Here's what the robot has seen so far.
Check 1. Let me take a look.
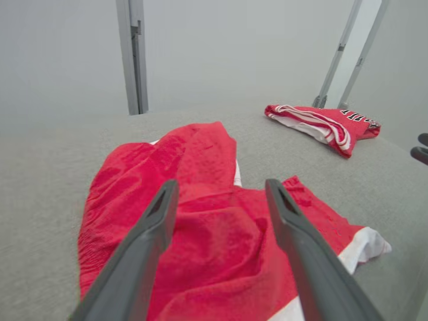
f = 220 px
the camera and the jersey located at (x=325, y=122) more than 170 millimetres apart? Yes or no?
Yes.

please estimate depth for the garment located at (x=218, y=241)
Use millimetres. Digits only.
149

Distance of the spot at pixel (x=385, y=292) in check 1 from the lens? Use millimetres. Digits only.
201

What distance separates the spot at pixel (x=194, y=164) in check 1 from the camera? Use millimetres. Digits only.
207

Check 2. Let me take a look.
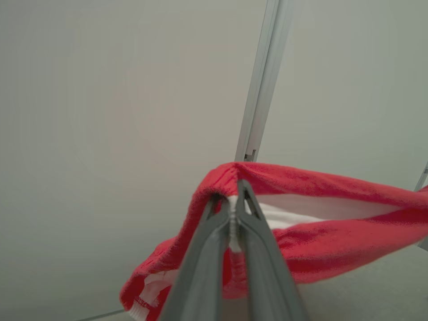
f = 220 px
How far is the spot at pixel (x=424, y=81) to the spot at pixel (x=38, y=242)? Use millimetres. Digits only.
1097

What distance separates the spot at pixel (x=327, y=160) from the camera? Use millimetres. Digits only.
604

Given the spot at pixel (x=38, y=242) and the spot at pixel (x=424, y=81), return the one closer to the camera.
spot at pixel (x=38, y=242)

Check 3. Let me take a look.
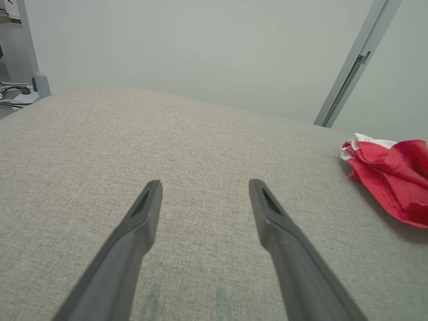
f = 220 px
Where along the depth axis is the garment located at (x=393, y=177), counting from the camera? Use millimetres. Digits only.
249

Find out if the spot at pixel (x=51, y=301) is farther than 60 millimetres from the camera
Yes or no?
Yes.

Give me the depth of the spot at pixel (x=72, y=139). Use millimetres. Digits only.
260

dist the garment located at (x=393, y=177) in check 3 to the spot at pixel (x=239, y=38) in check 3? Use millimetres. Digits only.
528

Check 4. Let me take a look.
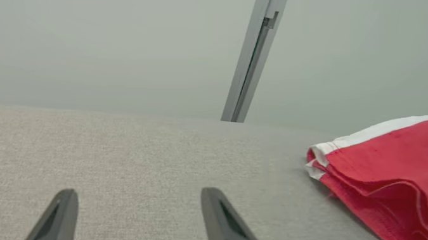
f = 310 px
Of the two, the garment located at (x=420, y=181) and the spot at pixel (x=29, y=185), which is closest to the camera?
spot at pixel (x=29, y=185)

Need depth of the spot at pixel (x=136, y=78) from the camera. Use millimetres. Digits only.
685

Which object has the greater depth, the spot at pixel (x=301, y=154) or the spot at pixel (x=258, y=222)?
spot at pixel (x=301, y=154)

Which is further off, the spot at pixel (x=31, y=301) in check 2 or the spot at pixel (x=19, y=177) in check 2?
spot at pixel (x=31, y=301) in check 2

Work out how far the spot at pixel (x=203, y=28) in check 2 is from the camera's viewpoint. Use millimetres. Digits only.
370

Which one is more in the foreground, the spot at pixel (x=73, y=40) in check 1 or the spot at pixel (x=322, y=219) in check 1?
spot at pixel (x=322, y=219) in check 1

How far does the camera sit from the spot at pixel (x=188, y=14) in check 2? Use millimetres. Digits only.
369

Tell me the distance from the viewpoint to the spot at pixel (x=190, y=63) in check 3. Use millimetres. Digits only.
664

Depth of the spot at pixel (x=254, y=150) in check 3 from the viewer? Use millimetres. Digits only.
302

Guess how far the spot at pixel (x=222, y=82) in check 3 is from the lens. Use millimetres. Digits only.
688

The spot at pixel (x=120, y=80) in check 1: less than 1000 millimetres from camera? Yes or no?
Yes.

